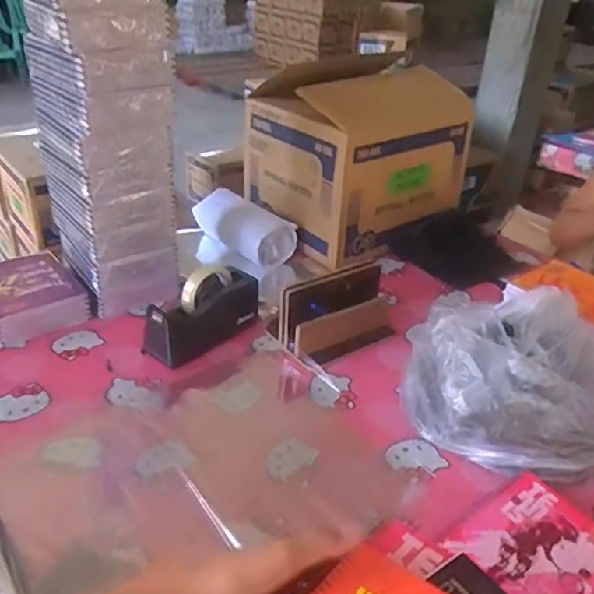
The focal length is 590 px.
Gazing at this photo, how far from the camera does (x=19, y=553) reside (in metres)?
0.638

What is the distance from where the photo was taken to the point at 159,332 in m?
0.959

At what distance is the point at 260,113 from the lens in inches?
52.47

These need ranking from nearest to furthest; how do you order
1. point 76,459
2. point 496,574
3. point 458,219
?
point 496,574, point 76,459, point 458,219

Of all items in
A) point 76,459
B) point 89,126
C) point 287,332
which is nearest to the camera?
point 76,459

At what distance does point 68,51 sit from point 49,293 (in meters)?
0.411

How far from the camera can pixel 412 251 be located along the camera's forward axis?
4.410ft

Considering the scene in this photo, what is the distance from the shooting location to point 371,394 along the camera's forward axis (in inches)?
36.24

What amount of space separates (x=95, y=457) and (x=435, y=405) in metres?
0.470

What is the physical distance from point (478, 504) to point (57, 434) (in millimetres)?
573

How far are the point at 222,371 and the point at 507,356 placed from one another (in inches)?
18.28

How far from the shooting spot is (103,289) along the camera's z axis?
104.9 centimetres

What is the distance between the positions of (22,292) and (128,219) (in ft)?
0.749

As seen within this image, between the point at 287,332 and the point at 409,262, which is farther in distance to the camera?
the point at 409,262

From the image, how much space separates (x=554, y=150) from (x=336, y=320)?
1817mm

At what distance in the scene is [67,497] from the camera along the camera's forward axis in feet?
2.359

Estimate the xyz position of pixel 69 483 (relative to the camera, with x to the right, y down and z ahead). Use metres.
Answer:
(-0.293, 0.240, 0.751)

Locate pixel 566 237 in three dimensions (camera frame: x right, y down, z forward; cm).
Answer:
(64.1, -14.3, 139.9)

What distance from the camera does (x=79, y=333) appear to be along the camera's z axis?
1.028 meters

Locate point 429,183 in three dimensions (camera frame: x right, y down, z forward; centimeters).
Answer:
(31.3, -26.9, 139.0)

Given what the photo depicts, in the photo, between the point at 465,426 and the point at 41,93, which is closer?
the point at 465,426

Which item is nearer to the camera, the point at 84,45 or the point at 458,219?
the point at 84,45

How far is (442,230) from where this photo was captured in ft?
4.362
